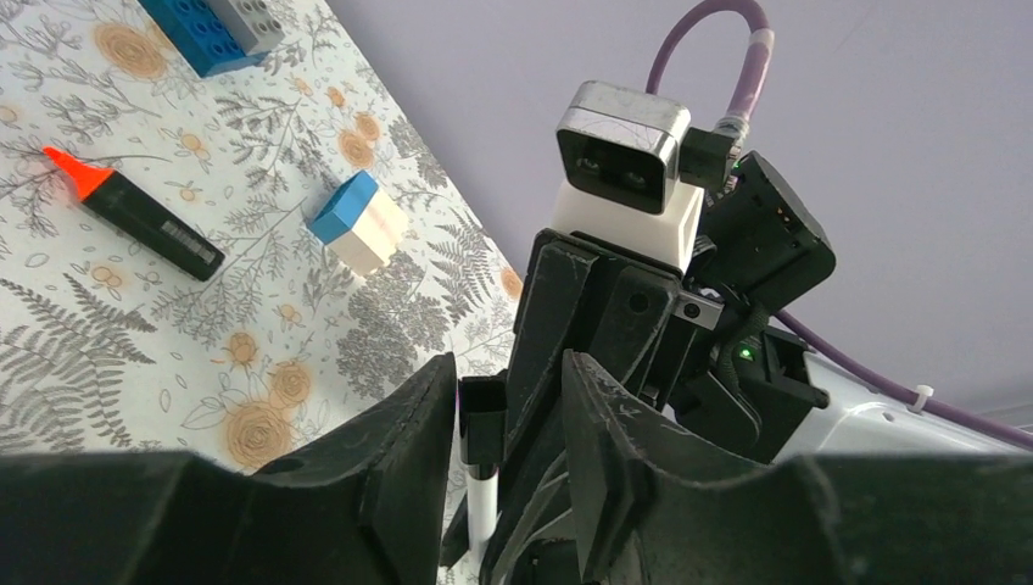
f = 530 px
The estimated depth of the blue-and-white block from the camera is 413mm.
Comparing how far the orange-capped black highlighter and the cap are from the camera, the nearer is the cap.
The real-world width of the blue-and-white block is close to 64mm.
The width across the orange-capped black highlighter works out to 24mm.
